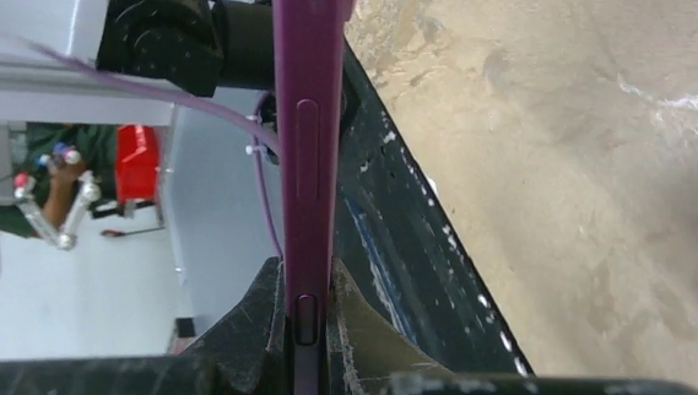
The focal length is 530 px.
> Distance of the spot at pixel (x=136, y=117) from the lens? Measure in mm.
About 807 millimetres
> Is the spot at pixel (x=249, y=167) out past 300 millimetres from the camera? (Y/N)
Y
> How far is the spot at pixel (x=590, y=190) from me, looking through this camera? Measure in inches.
About 8.0 inches
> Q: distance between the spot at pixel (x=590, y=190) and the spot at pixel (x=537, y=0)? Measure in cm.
About 8.1 centimetres
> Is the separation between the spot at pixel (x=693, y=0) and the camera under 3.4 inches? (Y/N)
N
